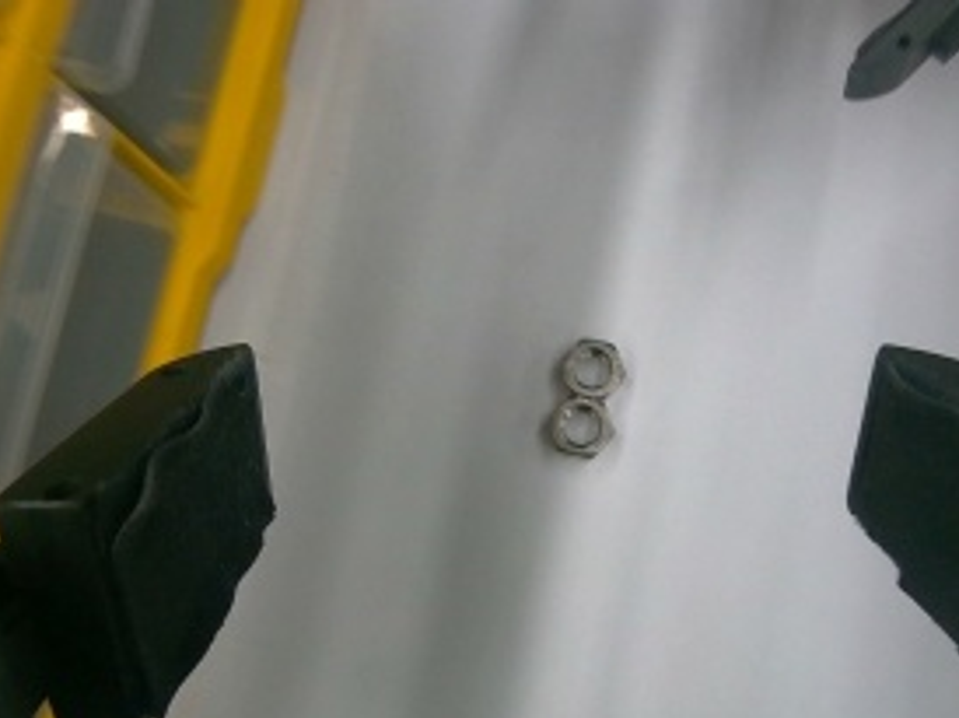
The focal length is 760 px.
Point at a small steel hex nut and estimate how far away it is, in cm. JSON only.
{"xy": [596, 355], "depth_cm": 27.6}
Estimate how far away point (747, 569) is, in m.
0.270
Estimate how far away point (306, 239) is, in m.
0.297
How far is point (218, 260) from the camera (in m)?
0.280
